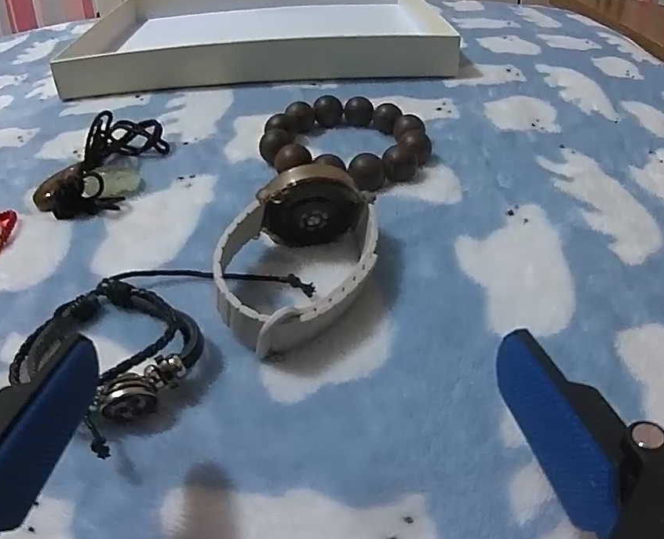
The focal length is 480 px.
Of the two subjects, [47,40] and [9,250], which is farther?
[47,40]

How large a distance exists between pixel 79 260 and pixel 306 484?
0.143m

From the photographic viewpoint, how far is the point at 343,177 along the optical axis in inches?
7.54

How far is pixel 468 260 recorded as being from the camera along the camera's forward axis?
203 mm

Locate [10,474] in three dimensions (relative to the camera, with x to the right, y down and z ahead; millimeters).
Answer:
(-55, 39, 66)

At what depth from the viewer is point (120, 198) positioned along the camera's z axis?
0.759 ft

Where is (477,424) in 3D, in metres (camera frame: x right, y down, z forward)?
(0.047, 0.051, 0.148)

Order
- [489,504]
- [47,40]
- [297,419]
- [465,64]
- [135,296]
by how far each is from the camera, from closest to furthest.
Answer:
[489,504] < [297,419] < [135,296] < [465,64] < [47,40]

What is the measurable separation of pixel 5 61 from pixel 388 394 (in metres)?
0.561

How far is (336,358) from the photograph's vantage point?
6.62 inches

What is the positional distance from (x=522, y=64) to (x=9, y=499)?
1.433 feet

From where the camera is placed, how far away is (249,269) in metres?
0.200

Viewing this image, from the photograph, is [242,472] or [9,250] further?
[9,250]

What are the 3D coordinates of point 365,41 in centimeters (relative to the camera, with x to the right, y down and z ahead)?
(2.7, -16.7, 32.8)

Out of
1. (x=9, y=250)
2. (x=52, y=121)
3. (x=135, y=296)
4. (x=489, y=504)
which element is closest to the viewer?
(x=489, y=504)

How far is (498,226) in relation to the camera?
8.59 inches

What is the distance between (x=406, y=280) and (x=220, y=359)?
8.0 centimetres

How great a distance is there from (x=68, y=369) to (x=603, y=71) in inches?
17.96

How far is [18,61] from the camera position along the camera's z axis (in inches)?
16.97

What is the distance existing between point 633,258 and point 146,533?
224mm

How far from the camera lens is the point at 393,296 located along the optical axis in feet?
0.619

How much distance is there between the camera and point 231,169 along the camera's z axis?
0.840 feet
